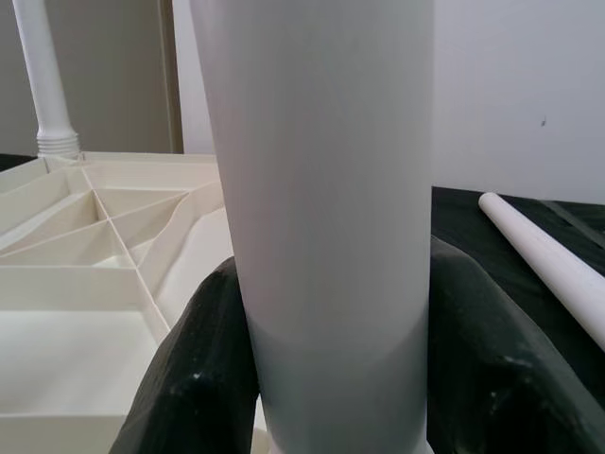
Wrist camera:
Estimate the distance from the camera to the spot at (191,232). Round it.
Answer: 0.38 m
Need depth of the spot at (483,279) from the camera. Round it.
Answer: 0.06 m
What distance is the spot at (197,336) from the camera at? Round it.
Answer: 0.06 m
